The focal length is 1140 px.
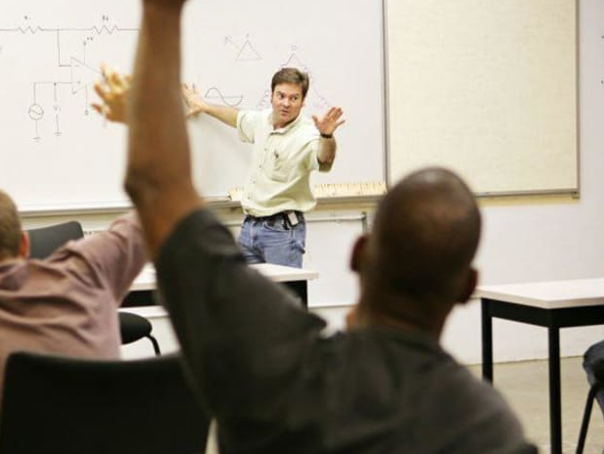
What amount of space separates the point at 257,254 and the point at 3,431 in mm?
3409

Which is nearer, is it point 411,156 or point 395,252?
point 395,252

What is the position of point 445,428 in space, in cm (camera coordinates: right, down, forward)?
(14, 20, 111)

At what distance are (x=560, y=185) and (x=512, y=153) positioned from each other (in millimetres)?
362

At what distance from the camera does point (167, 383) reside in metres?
2.11

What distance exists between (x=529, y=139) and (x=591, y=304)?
249 centimetres

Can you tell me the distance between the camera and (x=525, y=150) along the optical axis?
6.33 meters

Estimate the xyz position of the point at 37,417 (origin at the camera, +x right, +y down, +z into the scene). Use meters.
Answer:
(-0.48, 0.35, 2.09)

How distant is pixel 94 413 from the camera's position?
2089 millimetres

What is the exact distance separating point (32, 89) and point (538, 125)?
9.01 ft

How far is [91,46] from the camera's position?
223 inches

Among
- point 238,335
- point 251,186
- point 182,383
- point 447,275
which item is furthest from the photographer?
point 251,186

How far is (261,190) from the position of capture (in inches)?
218

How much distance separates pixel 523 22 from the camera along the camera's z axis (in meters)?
6.28

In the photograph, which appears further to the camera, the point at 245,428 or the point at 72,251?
the point at 72,251

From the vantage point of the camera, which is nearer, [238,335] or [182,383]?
[238,335]

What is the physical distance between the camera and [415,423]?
1106 millimetres

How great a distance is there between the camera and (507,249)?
6426 mm

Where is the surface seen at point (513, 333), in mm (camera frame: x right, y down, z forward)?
(1202, 604, 6506)

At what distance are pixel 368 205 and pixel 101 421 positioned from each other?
412cm

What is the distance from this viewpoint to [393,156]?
6108mm

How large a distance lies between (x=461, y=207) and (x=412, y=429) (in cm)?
27

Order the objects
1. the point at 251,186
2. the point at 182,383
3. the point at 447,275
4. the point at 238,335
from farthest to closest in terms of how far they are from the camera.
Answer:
the point at 251,186
the point at 182,383
the point at 447,275
the point at 238,335
